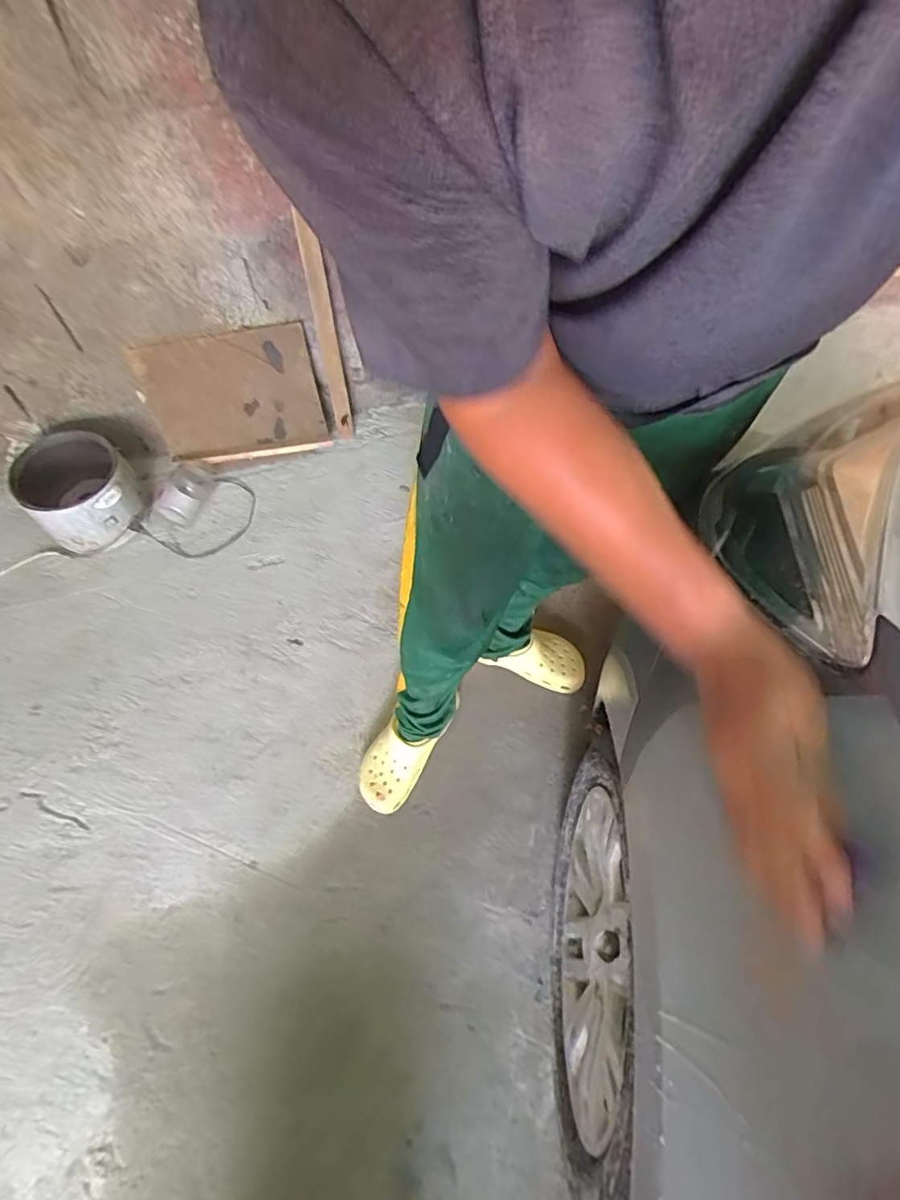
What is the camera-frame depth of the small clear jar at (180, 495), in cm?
147.5
